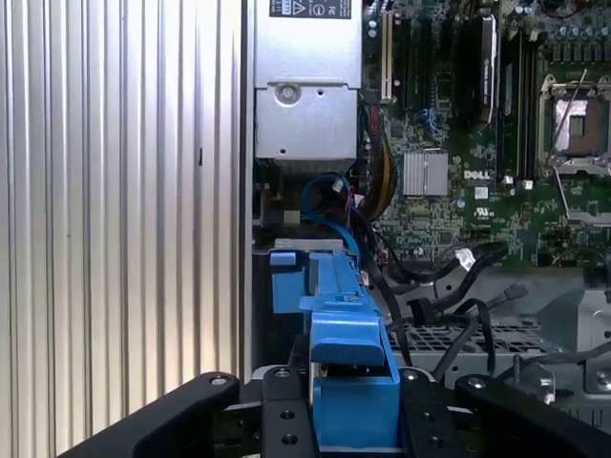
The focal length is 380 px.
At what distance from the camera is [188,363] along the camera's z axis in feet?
1.333

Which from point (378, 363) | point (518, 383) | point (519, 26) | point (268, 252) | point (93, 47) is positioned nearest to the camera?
point (378, 363)

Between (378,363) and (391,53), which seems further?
(391,53)

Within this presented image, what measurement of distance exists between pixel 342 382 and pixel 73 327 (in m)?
0.404

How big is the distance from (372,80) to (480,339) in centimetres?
26.5

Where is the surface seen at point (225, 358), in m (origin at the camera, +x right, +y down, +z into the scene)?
(-0.087, 0.135, 0.406)

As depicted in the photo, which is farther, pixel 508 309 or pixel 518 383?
pixel 508 309

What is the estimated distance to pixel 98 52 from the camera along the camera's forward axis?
39.5 centimetres

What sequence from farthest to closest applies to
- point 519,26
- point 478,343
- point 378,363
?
point 519,26, point 478,343, point 378,363

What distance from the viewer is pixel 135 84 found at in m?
0.397

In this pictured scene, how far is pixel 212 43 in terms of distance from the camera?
397mm

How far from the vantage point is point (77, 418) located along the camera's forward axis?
16.07 inches

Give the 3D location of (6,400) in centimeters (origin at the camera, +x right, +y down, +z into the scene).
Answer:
(-33.0, 18.3, 41.0)

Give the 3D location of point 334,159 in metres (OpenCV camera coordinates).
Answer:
(0.018, -0.046, 0.236)

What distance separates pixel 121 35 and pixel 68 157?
141mm

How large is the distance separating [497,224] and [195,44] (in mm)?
366

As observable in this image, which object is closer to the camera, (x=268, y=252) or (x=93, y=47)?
(x=268, y=252)

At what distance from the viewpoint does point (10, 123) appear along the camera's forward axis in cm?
39.8

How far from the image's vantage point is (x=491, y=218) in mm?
379

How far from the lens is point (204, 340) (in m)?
0.406

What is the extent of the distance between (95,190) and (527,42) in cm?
45.8

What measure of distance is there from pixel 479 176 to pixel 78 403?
0.488m

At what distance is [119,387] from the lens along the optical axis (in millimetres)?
408
